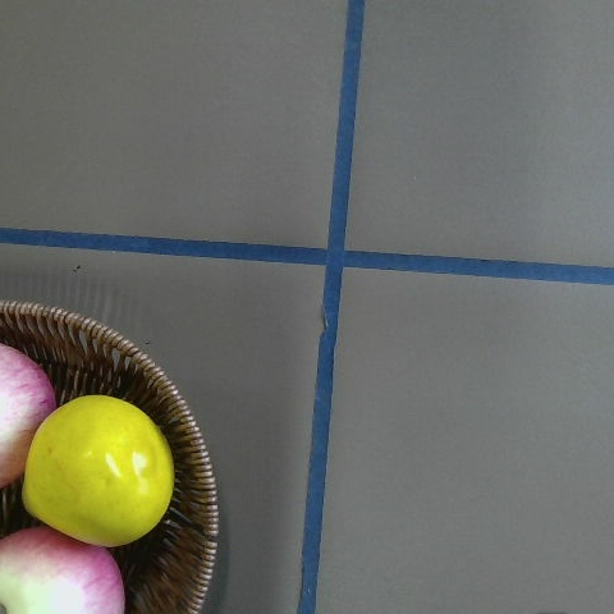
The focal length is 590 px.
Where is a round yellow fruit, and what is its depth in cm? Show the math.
Pixel: (95, 466)
Endpoints: (32, 443), (171, 498)
Size in the image = sqrt((171 - 32)^2 + (498 - 443)^2) = 149 px
True size ≈ 7.3 cm
Distance = focal length * true size / size in the image = 590 * 7.3 / 149 = 28.9 cm
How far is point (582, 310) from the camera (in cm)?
33.5
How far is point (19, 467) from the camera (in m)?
0.301
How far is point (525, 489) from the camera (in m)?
0.335
